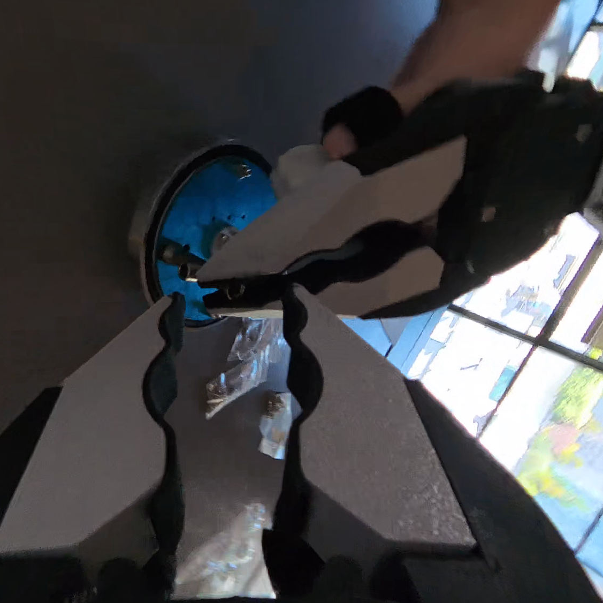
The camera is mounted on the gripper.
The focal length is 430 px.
For the log: distance between the point at (584, 48) and the point at (478, 330) in cm? No need to be exact. Spell it out.
two hundred forty-two centimetres
Tell me the distance from the viewpoint to the point at (202, 4). I need it in cm. No need to be exact. Spell it out.
eighteen centimetres
Taking the point at (403, 405) as the closer one, how much farther is the point at (540, 97) in cm? No need to be exact. Spell it out.
eight centimetres
